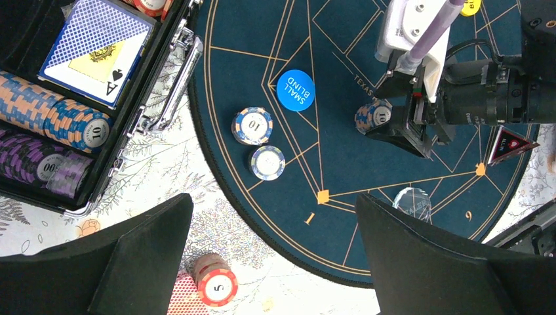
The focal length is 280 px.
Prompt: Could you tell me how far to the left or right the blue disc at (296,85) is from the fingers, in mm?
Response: 22 millimeters to the right

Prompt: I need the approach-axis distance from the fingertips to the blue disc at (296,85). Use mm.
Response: 208 millimeters

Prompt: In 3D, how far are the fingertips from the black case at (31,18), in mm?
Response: 285 millimeters

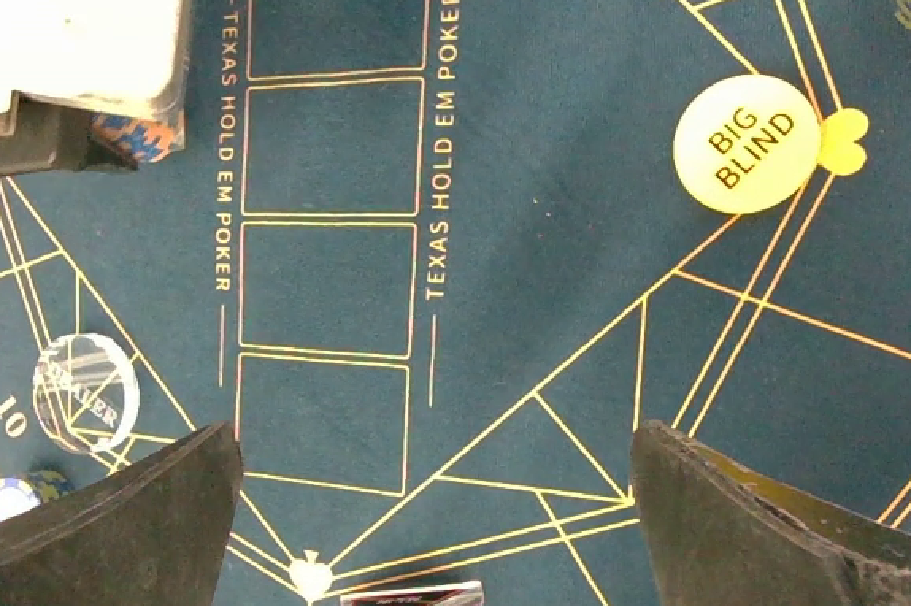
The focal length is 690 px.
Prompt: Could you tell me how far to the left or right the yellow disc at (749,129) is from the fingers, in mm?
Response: 117 millimeters to the right

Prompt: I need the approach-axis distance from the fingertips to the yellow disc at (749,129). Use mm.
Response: 145 millimeters

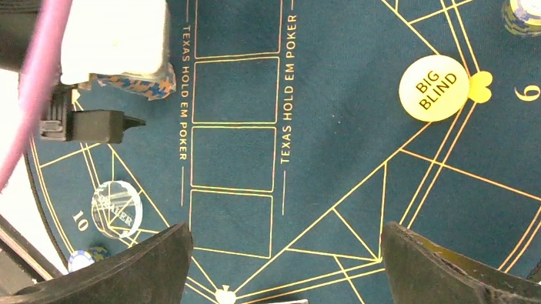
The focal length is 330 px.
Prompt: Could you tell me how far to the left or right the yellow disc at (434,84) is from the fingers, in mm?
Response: 115 millimeters to the right

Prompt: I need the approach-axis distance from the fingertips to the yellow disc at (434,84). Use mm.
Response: 145 millimeters

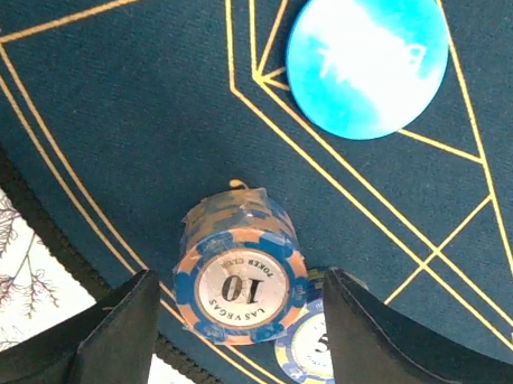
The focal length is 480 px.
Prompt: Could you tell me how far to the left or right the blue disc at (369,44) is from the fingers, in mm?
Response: 38 millimeters to the right

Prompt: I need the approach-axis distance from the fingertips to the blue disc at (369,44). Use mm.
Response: 50 millimeters

